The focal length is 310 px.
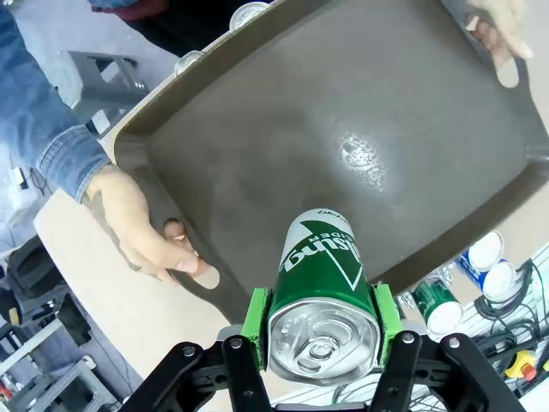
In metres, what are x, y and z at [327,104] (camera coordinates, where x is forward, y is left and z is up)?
(0.281, -0.051, 0.100)

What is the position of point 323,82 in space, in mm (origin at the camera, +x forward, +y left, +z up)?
(276, -47, 120)

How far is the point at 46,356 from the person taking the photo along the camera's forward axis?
1906 millimetres

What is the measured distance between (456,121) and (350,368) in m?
0.265

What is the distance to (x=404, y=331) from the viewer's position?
0.101 meters

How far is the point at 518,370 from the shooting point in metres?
0.571

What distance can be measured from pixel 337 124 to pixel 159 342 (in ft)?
1.734

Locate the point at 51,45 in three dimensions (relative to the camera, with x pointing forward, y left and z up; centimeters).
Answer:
(132.5, 132.0, 97.9)

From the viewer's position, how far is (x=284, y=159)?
29.8cm

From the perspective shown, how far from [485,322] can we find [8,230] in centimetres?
264.6

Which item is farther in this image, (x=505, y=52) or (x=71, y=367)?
(x=71, y=367)

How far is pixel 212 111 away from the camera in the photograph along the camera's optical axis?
0.971 feet

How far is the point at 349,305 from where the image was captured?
0.107 m

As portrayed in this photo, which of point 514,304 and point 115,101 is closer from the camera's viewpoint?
point 514,304

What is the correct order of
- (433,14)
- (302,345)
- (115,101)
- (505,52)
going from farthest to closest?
(115,101), (433,14), (505,52), (302,345)

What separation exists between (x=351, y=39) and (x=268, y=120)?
0.114 meters

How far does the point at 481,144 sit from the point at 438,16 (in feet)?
0.458

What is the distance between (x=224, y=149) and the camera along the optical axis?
303 mm

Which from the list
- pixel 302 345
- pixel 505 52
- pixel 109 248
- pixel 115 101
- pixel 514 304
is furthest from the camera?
pixel 115 101

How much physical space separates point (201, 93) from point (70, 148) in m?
0.139

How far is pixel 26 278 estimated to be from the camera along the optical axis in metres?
1.228

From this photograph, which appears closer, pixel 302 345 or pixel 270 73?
pixel 302 345

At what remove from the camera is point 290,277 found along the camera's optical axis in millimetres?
134
